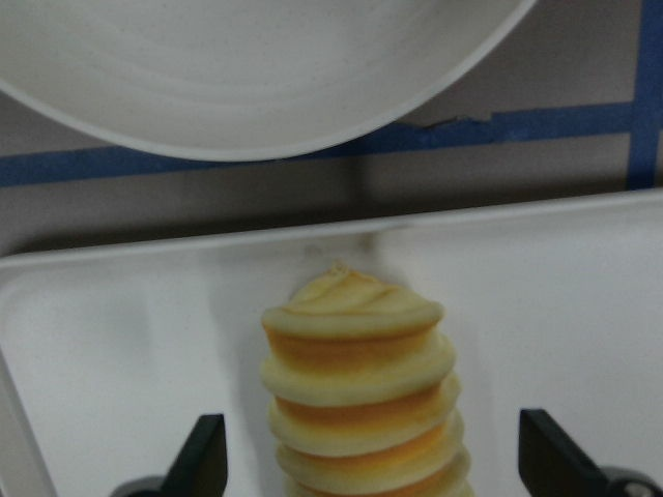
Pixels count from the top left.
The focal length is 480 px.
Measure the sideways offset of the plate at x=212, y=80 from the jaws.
Probably 48 millimeters left.

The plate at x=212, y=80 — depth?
Maybe 144 millimeters.

